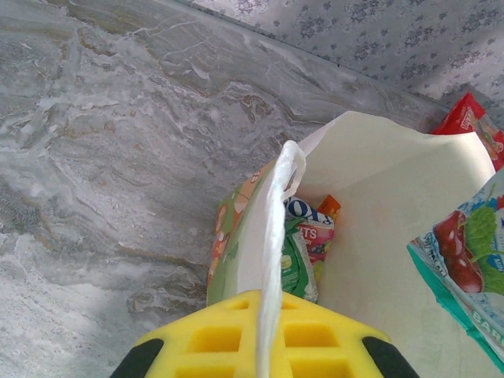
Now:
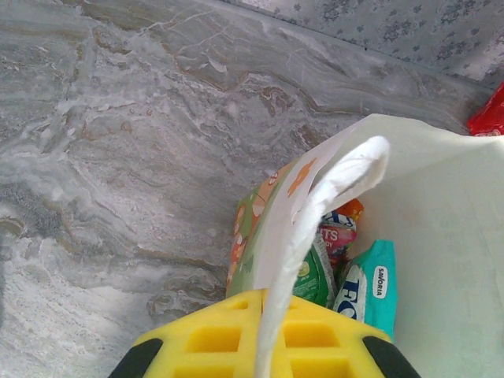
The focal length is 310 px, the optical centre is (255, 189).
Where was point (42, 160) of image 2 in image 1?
[21, 155]
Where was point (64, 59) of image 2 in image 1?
[47, 57]
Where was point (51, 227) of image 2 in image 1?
[29, 223]
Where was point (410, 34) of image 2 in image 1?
[378, 54]
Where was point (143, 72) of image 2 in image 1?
[128, 74]
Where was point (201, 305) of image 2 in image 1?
[181, 302]
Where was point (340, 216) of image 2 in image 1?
[319, 214]
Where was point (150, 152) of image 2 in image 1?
[133, 152]
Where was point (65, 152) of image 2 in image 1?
[46, 148]
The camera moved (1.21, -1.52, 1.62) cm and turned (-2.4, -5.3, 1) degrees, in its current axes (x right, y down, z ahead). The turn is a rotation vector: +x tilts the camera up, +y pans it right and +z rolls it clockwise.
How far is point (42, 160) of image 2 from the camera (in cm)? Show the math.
In image 1: (21, 155)
Lens distortion: small
Without the rotation = (21, 155) rotated by (2.4, 5.3, -1) degrees = (62, 148)
Parallax in x = 62 - 42 = 20 px
Pixels from centre = 62 - 255 = -193 px
Depth = (focal length * move right - pixels from centre * move ahead) / parallax = (310 * 1.21 - (-193) * 1.62) / 20 = (375.1 - (-312.66)) / 20 = 687.76 / 20 = 34.4 cm
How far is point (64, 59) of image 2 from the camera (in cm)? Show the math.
In image 1: (47, 57)
Lens distortion: small
Without the rotation = (47, 57) rotated by (2.4, 5.3, -1) degrees = (81, 53)
Parallax in x = 81 - 64 = 17 px
Pixels from centre = 81 - 255 = -174 px
Depth = (focal length * move right - pixels from centre * move ahead) / parallax = (310 * 1.21 - (-174) * 1.62) / 17 = (375.1 - (-281.88)) / 17 = 656.98 / 17 = 38.6 cm
